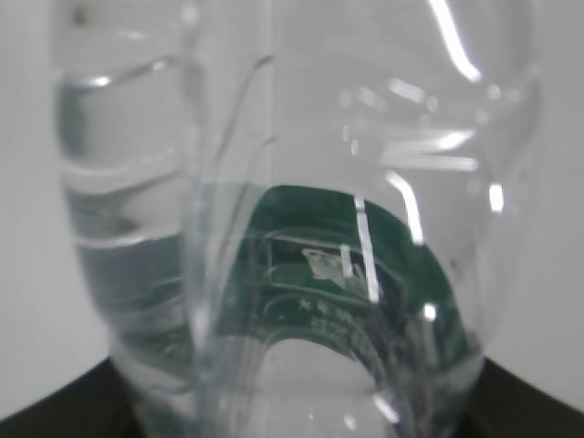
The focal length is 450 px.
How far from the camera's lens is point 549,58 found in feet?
1.035

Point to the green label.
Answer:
[347, 265]

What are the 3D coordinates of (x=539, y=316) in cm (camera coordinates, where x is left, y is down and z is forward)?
(-15.6, 7.2, 28.7)

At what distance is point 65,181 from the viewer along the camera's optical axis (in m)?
0.365

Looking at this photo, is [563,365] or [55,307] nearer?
[563,365]

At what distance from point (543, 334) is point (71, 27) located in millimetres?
404

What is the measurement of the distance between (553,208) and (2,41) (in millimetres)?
377

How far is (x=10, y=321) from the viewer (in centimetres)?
30.6

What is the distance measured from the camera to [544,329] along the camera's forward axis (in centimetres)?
28.4

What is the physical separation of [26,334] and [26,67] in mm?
189

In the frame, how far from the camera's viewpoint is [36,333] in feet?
1.080

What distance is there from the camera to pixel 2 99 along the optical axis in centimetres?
29.8

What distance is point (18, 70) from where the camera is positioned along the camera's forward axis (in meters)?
0.312

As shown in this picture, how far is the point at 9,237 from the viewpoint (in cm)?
30.7

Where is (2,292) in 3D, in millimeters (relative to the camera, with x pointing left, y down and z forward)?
(194, 59, 299)

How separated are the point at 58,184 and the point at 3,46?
0.109 meters

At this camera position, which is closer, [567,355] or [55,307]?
[567,355]
